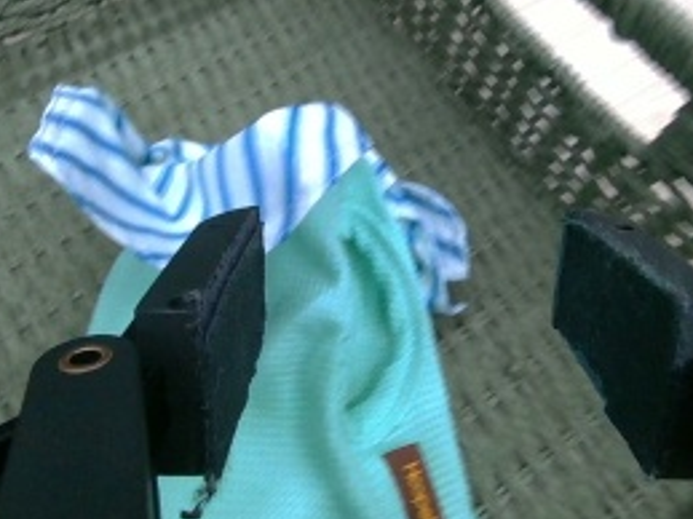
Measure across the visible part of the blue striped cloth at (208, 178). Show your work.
True size ≈ 14.7 cm
Edges: (29, 150), (462, 220)
Size in the image = √((462 - 29)² + (220 - 150)²) = 439 px
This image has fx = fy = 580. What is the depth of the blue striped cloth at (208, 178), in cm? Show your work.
Depth = focal length · true size / size in the image = 580 · 14.7 / 439 = 19.4 cm
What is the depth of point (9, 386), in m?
0.218
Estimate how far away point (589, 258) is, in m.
0.092
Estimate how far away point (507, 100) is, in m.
0.240
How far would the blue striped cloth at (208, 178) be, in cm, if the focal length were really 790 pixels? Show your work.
Depth = focal length · true size / size in the image = 790 · 14.7 / 439 = 26.5 cm
